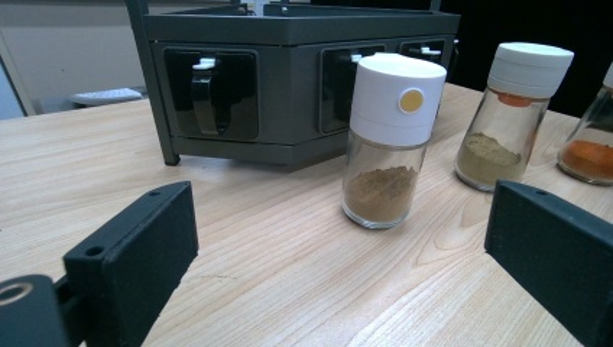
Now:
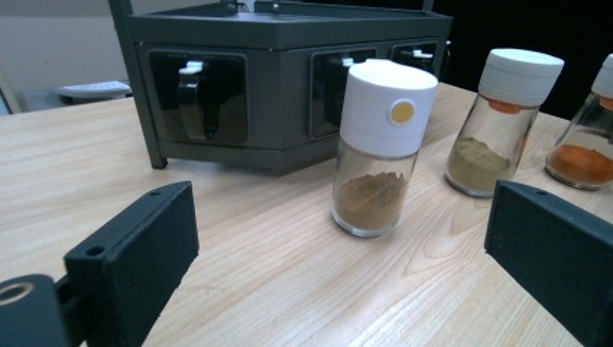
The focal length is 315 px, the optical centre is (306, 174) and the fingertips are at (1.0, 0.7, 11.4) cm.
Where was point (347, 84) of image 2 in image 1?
[356, 75]
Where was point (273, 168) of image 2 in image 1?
[284, 163]
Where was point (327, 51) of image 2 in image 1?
[336, 47]
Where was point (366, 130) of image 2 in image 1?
[376, 120]
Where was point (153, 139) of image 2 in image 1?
[167, 136]
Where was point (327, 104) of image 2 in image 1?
[336, 101]
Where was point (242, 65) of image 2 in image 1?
[253, 61]
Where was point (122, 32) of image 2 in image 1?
[138, 31]
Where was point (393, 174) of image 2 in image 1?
[403, 167]
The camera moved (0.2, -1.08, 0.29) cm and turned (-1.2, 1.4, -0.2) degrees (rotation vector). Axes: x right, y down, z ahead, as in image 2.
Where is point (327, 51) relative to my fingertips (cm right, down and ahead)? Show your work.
In image 1: (336, 47)
Lens distortion: small
With the camera's turn undone = (336, 47) rotated by (1.2, -1.4, 0.2) degrees = (329, 40)
Shift in y = 40 - 51 = -11 px
Pixels from centre = 40 - 174 = -134 px
Depth = (focal length * move down - pixels from centre * move ahead) / shift = (315 * (-1.08) - (-134) * 0.29) / (-11) = (-340.2 - (-38.86)) / (-11) = -301.34 / (-11) = 27.4 cm
Right of the camera = (x - centre x) * depth / focal length = (327 - 306) * 27.4 / 315 = 1.8 cm
Down from the camera = (y - centre y) * depth / focal length = (51 - 174) * 27.4 / 315 = -10.7 cm
Offset = (right, down, depth) - fingertips = (1.8, -10.7, 27.4) - (1.0, 0.7, 11.4) = (0.8, -11.4, 16.0) cm
Between the fingers? no
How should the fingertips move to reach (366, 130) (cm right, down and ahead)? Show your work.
In image 1: (376, 120)
Lens distortion: small
With the camera's turn undone = (376, 120) rotated by (1.2, -1.4, 0.2) degrees = (368, 114)
Shift in y = 114 - 130 = -16 px
Pixels from centre = 114 - 174 = -60 px
Depth = (focal length * move down - pixels from centre * move ahead) / shift = (315 * (-1.08) - (-60) * 0.29) / (-16) = (-340.2 - (-17.4)) / (-16) = -322.8 / (-16) = 20.2 cm
Right of the camera = (x - centre x) * depth / focal length = (366 - 306) * 20.2 / 315 = 3.8 cm
Down from the camera = (y - centre y) * depth / focal length = (130 - 174) * 20.2 / 315 = -2.8 cm
Offset = (right, down, depth) - fingertips = (3.8, -2.8, 20.2) - (1.0, 0.7, 11.4) = (2.8, -3.5, 8.8) cm
Between the fingers? no
